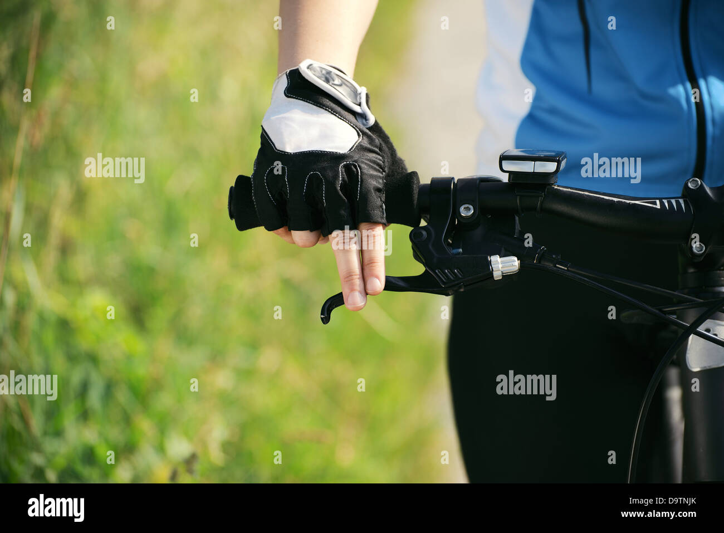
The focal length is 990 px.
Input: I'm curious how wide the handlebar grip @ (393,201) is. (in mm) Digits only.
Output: 30
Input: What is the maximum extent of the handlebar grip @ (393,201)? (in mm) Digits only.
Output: 129
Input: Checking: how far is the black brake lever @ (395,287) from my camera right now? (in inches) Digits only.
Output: 25.6
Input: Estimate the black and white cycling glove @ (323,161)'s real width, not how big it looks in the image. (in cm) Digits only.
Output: 12.0
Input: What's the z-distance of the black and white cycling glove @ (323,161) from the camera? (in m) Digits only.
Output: 0.643
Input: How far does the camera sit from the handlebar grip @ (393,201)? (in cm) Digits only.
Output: 67.2
